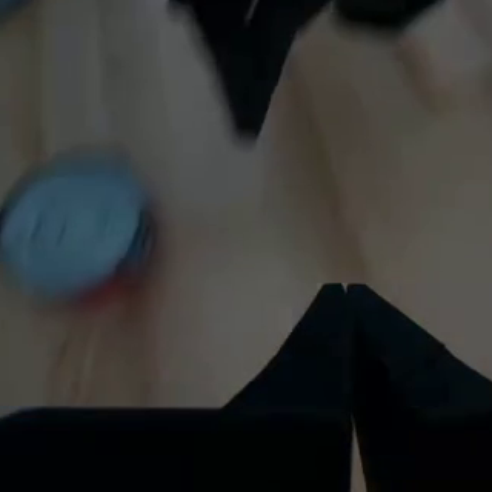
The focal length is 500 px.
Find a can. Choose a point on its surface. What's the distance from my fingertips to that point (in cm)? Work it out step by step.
Where the fingertips would meet: pixel (343, 302), depth ≈ 10.9 cm
Can: pixel (71, 236), depth ≈ 27.6 cm
Forward = object depth - fingertip depth = 27.6 - 10.9 = 16.7 cm
Right of the fingertips ≈ -13.4 cm
Down from the fingertips ≈ -0.8 cm
Total distance = √(forward² + right² + down²) = √(16.7² + (-13.4)² + (-0.8)²) = 21.4 cm
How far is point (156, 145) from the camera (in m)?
0.339
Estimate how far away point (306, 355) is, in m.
0.070
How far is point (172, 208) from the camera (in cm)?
31.6
